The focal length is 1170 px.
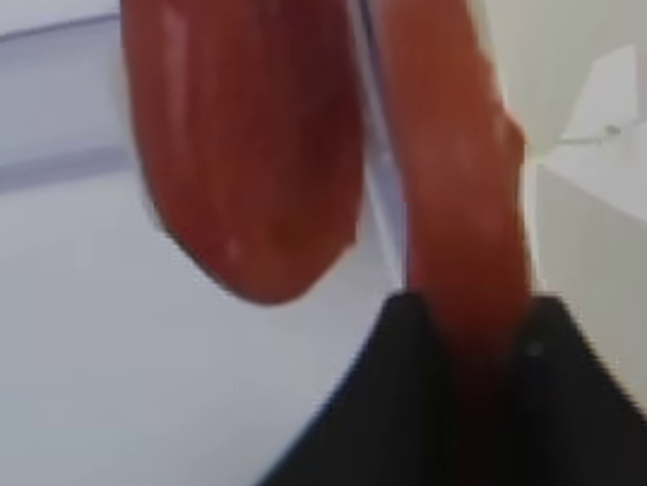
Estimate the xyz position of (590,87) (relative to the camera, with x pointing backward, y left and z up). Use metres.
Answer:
(-0.240, -0.056, 0.032)

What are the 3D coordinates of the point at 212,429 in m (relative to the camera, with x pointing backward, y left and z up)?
(-0.287, 0.025, -0.043)

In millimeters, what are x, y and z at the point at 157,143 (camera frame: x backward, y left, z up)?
(-192, 26, 16)

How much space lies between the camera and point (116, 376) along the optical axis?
11.26 inches

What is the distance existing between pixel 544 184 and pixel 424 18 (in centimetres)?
14.6

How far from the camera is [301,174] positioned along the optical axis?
214 millimetres

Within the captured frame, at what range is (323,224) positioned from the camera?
0.22 meters

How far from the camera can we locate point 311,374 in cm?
27.7

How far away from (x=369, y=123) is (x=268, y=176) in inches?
1.87

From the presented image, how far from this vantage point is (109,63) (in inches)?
10.17

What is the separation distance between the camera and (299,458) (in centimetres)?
8.8

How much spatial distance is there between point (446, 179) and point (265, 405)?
18.3 centimetres

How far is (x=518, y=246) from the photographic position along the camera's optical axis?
0.358 ft

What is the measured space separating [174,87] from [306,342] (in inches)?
3.89

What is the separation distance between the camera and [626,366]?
0.859ft

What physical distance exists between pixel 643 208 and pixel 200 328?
0.10m

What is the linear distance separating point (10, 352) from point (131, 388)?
29mm

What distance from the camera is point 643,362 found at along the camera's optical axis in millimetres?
261
